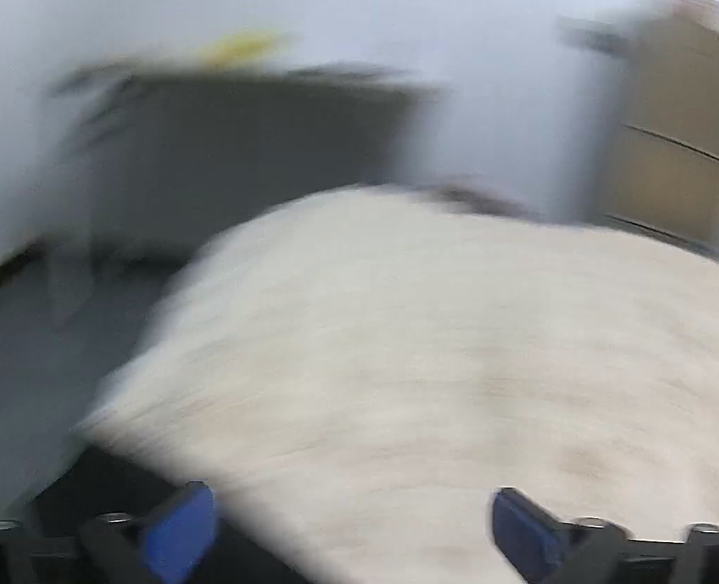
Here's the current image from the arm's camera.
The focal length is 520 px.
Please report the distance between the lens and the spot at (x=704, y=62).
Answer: 38.8 inches
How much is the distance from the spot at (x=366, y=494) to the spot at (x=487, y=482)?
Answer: 3.2 inches
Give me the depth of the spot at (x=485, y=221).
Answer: 34.4 inches
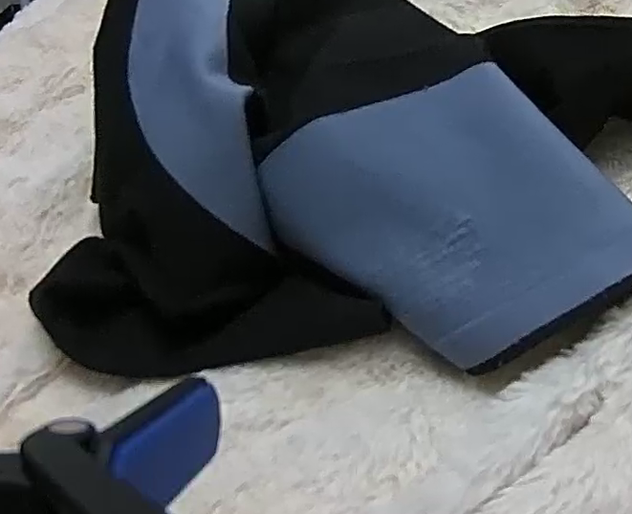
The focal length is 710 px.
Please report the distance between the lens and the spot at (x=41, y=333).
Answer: 13.7 inches
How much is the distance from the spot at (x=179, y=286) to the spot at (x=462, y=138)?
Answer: 5.3 inches
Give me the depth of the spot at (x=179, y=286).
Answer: 12.0 inches
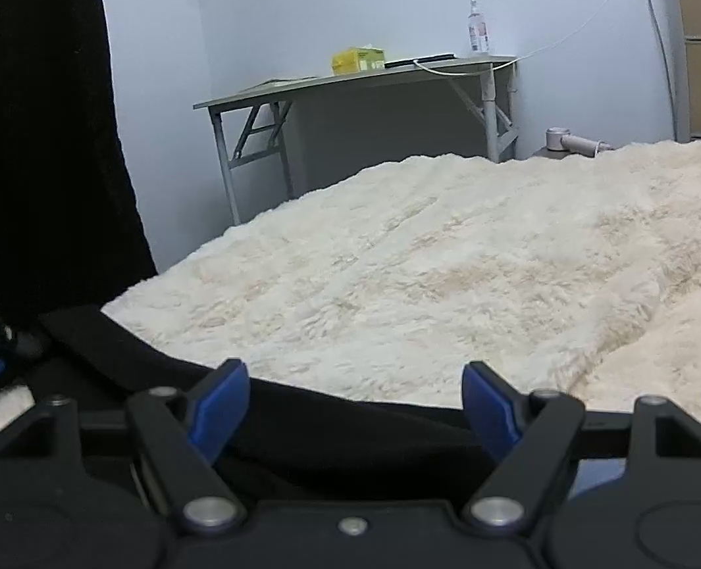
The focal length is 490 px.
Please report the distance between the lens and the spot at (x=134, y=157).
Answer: 68.7 inches
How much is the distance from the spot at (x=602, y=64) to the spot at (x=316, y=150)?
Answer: 43.8 inches
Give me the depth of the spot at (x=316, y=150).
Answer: 73.8 inches
